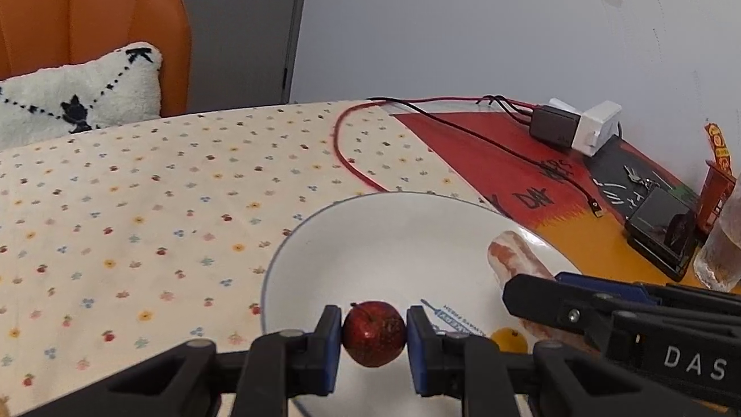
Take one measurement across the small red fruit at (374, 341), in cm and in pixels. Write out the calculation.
Physical size: about 2.3 cm
Endpoints: (374, 301), (374, 367)
Apparent size = 367 - 301 = 66 px
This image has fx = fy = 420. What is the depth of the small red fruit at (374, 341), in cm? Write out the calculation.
Depth = focal length * physical size / apparent size = 420 * 2.3 / 66 = 14.6 cm
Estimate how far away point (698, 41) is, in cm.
53.0
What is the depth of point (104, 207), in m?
0.272
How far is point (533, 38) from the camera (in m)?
0.837
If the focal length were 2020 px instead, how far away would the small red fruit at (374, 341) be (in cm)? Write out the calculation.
Depth = focal length * physical size / apparent size = 2020 * 2.3 / 66 = 70.4 cm
